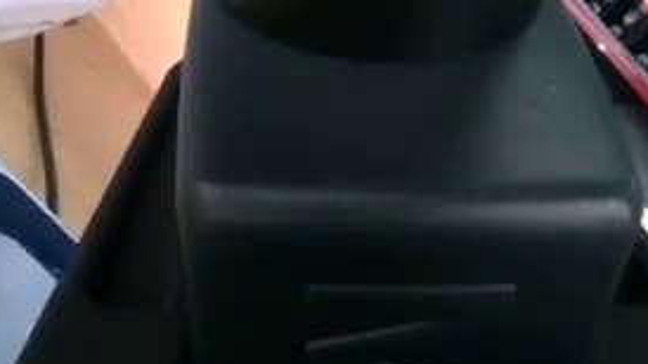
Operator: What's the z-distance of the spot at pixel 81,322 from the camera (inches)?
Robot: 3.0
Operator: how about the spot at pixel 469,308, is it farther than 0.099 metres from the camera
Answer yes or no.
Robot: No
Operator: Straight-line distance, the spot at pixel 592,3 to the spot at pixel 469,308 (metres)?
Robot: 2.079
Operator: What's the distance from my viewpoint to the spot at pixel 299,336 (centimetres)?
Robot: 6.7
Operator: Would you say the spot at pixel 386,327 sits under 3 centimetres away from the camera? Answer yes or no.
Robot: No
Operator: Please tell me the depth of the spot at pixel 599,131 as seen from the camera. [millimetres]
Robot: 66
